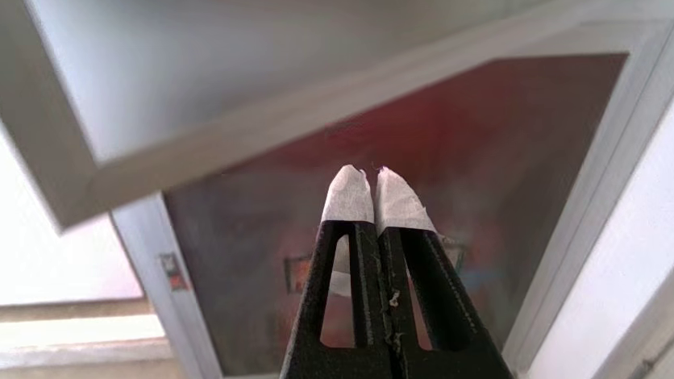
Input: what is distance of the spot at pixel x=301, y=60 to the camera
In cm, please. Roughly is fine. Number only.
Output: 33
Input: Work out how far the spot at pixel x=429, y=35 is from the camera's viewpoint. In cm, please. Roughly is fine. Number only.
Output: 38
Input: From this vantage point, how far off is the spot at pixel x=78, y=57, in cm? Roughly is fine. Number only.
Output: 24
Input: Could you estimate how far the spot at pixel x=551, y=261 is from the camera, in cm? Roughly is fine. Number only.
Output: 84
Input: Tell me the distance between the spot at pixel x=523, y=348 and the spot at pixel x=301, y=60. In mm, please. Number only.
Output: 911
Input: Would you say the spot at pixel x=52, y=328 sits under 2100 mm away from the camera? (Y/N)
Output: Y
